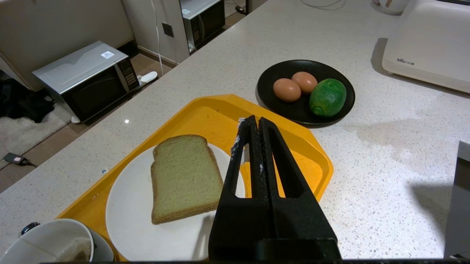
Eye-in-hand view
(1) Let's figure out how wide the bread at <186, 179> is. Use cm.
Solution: 10 centimetres.
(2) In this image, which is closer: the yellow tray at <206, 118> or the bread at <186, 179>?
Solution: The bread.
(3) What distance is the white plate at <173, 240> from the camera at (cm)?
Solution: 31 centimetres.
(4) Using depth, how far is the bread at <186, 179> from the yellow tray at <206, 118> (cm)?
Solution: 15 centimetres.
